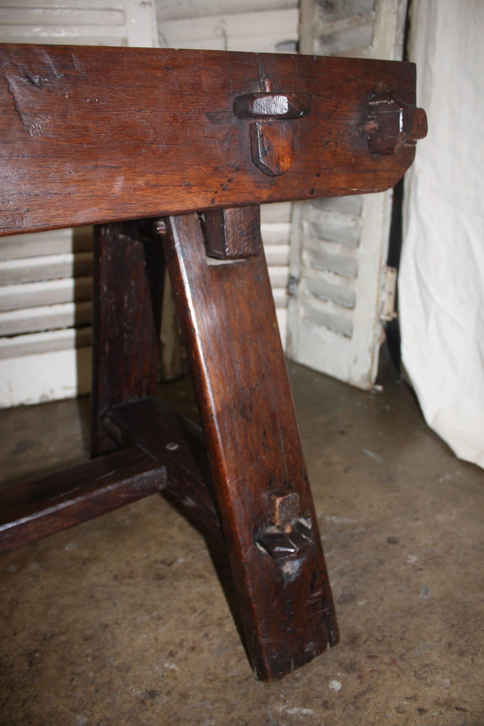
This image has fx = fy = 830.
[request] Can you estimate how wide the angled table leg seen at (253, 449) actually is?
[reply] Roughly 104 mm
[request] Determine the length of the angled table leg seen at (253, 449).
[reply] Roughly 540 mm
